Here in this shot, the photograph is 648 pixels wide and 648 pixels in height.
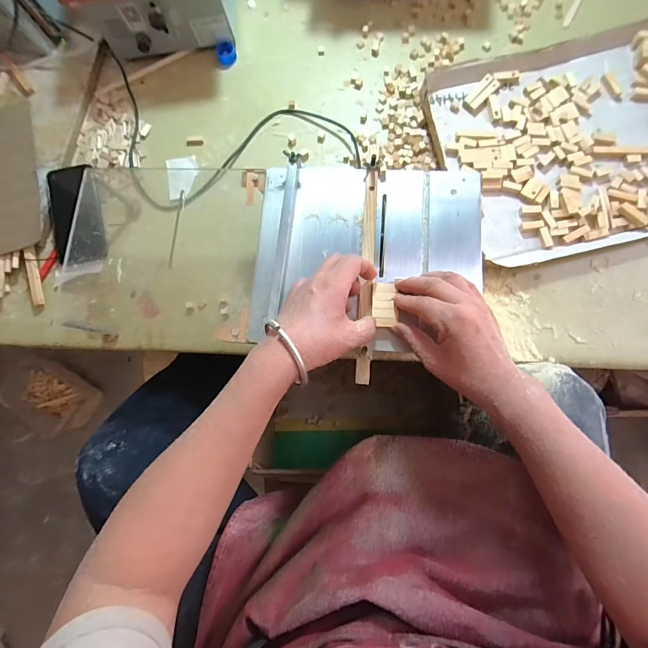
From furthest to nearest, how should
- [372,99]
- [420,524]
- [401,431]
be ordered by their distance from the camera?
[401,431]
[372,99]
[420,524]

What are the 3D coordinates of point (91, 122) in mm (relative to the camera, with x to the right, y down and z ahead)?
(-404, -349, 584)

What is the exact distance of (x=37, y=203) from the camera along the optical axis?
0.541 m

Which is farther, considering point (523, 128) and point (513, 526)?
point (523, 128)

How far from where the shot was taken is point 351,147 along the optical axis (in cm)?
53.6

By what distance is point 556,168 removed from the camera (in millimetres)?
494

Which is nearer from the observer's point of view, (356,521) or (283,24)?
(356,521)

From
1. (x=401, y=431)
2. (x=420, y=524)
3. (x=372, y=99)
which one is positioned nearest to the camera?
(x=420, y=524)

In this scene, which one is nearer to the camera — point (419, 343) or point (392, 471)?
point (419, 343)

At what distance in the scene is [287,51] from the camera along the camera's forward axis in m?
0.578

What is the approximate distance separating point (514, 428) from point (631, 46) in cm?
62.8

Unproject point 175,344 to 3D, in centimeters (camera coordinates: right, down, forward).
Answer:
(-22.4, 3.1, 50.9)

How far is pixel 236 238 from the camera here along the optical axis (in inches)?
17.29

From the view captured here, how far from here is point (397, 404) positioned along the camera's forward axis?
0.743 metres

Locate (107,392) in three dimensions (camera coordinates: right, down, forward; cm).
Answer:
(-89.9, 28.4, 139.9)

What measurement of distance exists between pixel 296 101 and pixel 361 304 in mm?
397

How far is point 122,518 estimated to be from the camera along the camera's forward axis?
0.261 meters

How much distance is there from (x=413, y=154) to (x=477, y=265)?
236mm

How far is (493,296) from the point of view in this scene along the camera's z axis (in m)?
0.476

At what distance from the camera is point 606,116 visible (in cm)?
50.1

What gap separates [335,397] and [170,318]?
417 mm

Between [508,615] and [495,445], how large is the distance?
0.161m

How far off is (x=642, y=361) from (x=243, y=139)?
0.667 metres
